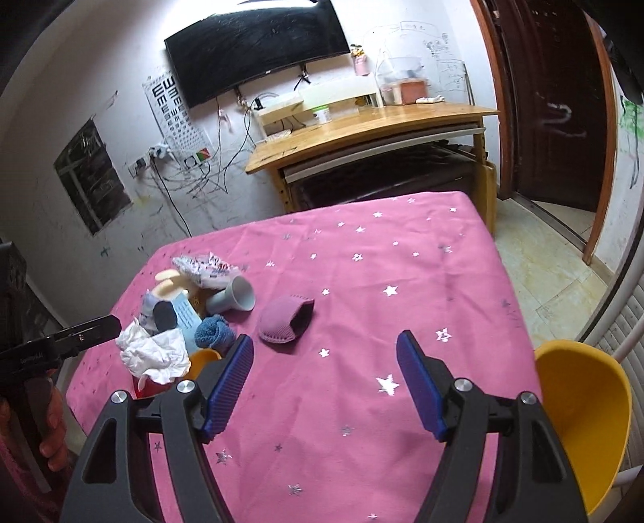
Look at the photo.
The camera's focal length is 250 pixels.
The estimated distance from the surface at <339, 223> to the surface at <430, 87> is 164.7cm.
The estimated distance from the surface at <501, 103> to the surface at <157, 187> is 232.7cm.
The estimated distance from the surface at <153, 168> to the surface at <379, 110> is 141.9cm.
